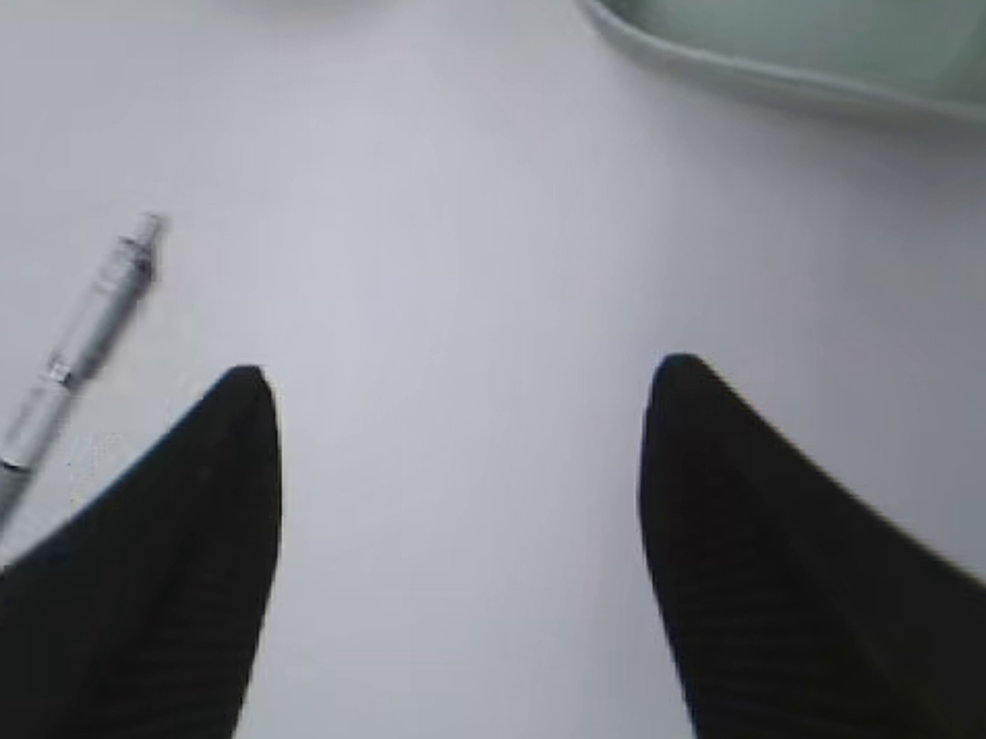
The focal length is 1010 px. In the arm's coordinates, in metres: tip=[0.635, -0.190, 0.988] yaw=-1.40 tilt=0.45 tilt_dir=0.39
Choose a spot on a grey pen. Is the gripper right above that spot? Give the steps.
Grey pen: at (125, 278)
Going straight down, the gripper lands at: (519, 311)
Gap right in the picture ≈ -0.130 m
Gap up in the picture ≈ 0.011 m
Picture right, in the arm's axes = (cos(yaw), sin(yaw)) = (cos(-1.40), sin(-1.40)) = (0.170, -0.985)
Picture up, in the arm's axes = (-sin(yaw), cos(yaw)) = (0.985, 0.170)
Move = gap right · picture right + gap up · picture up = -0.130 · (0.170, -0.985) + 0.011 · (0.985, 0.170) = (-0.011, 0.130) m
Goal = tip + move = (0.635, -0.190) + (-0.011, 0.130) = (0.624, -0.060) m
Distance to move = √((-0.011)² + 0.130²) = 0.130 m
Lined up (within 0.02 m)? 0.130 ≥ 0.02, so no
